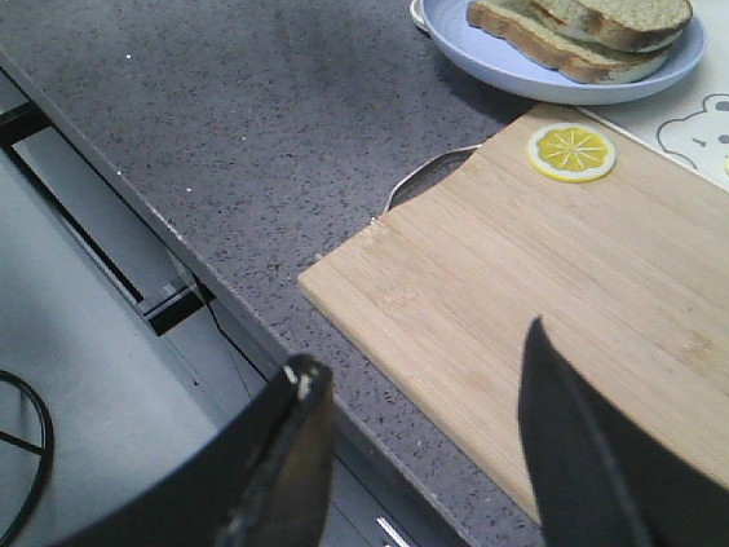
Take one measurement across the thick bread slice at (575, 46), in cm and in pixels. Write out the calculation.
Physical span ≈ 15.2 cm
Edge pixels: (471, 4), (647, 75)
Span in the image = sqrt((647 - 471)^2 + (75 - 4)^2) = 190 px
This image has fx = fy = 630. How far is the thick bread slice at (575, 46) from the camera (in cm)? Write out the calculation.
Depth = focal length * physical span / span in the image = 630 * 15.2 / 190 = 50.4 cm
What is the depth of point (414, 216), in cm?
39.8
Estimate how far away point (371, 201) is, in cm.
43.1
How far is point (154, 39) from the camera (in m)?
0.565
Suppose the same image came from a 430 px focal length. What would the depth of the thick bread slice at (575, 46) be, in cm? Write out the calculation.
Depth = focal length * physical span / span in the image = 430 * 15.2 / 190 = 34.4 cm
